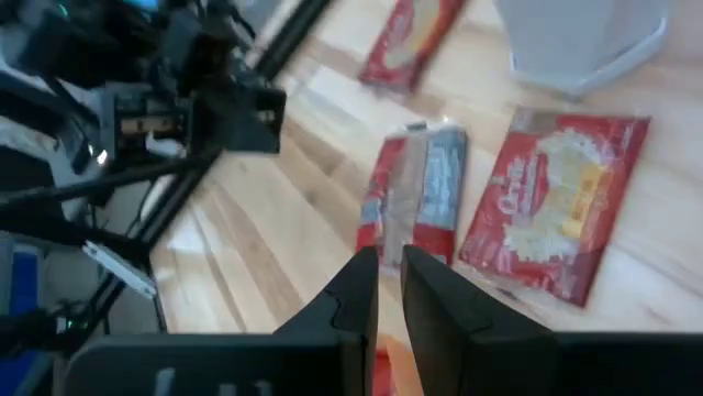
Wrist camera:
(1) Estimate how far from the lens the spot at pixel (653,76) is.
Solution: 0.299m
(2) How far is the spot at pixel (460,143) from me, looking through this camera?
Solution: 0.366m
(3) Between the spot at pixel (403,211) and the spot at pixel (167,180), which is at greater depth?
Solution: The spot at pixel (167,180)
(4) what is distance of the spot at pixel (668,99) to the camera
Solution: 0.286m
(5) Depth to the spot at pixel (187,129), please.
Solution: 0.321m
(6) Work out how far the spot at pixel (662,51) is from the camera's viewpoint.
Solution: 0.302m
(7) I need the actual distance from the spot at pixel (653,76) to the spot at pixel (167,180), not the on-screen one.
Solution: 0.774m
